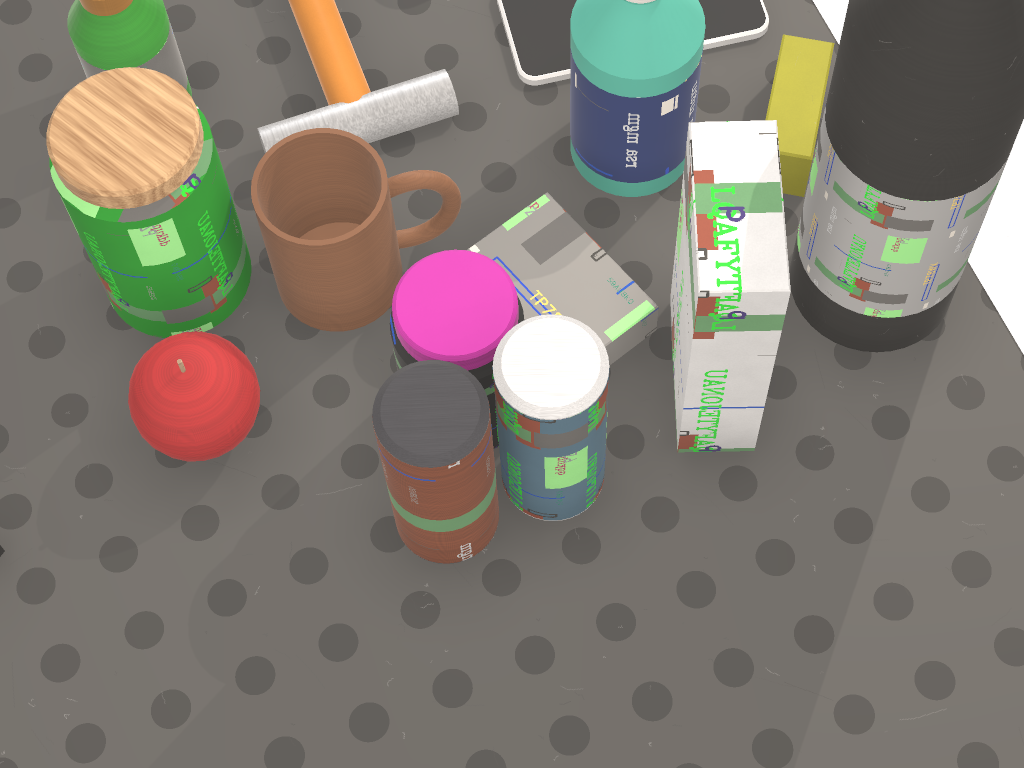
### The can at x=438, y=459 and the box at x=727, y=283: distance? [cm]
14.9 centimetres

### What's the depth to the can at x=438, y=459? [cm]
82.4 centimetres

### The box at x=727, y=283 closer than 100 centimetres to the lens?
yes

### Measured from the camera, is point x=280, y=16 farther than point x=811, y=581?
yes

